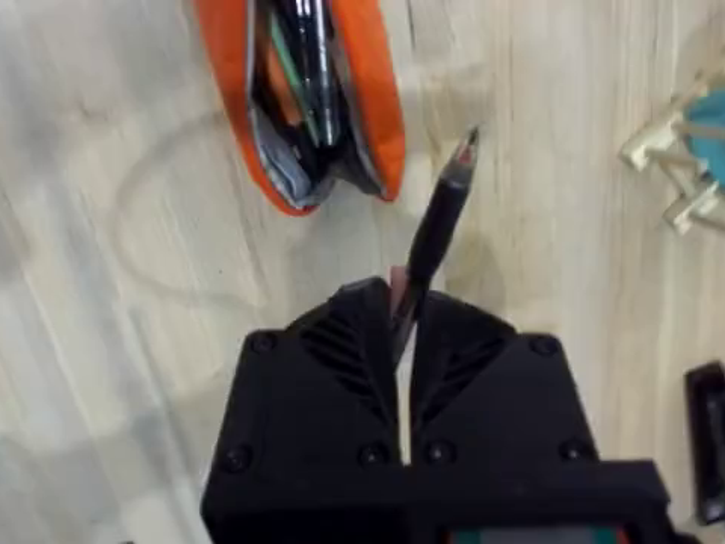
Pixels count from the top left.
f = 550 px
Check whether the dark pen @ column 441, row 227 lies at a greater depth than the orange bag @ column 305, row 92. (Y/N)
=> N
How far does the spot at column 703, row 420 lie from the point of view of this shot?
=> 47.5cm
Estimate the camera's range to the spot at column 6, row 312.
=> 39.0cm
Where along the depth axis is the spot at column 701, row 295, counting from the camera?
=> 44.9cm
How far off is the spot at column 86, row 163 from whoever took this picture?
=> 36.2cm
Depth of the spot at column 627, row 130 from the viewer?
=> 39.1cm
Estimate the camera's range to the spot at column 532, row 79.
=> 37.1cm
